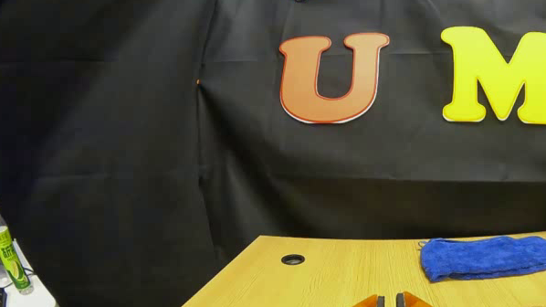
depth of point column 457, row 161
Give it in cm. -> About 57.4cm.
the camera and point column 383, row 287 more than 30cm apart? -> Yes.
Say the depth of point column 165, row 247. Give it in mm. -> About 742mm.
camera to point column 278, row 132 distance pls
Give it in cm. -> About 77.7cm.
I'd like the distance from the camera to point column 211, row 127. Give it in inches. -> About 34.1in.
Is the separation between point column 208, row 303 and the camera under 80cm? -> Yes.
